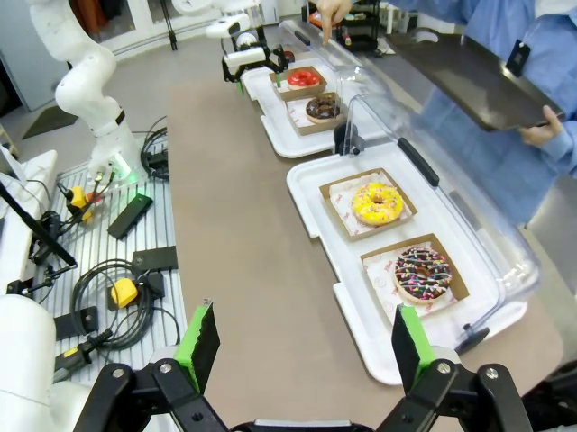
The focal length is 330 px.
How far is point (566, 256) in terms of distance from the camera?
1.49 metres

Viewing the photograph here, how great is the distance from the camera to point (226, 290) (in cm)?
53.4

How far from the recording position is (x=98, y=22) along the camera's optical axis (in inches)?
115.85

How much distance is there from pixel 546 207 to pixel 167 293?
2.25 meters

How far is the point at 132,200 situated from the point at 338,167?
592 mm

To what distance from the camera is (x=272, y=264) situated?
0.56 m

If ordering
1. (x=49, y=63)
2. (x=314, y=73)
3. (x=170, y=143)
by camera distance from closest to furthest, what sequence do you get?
(x=170, y=143) → (x=314, y=73) → (x=49, y=63)

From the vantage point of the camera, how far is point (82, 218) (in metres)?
0.83

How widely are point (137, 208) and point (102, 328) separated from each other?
351mm

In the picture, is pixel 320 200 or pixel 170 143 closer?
pixel 320 200

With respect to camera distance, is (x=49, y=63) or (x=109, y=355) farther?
(x=49, y=63)

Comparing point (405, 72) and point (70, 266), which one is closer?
point (70, 266)

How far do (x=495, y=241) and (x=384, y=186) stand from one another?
11.38 inches

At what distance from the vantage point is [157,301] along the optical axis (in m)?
0.69

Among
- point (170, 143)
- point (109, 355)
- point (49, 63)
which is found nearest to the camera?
point (109, 355)

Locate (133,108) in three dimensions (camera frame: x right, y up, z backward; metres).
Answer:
(-1.461, 1.055, -2.633)

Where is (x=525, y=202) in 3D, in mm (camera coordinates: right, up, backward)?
(497, 43, -576)

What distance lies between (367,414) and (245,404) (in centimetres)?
17.4

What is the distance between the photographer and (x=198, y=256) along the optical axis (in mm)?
578

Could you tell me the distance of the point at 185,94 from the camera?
0.95m

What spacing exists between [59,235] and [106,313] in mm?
334

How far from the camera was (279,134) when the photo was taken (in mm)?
759

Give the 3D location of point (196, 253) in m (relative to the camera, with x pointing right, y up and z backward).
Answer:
(-0.176, -0.056, -0.582)
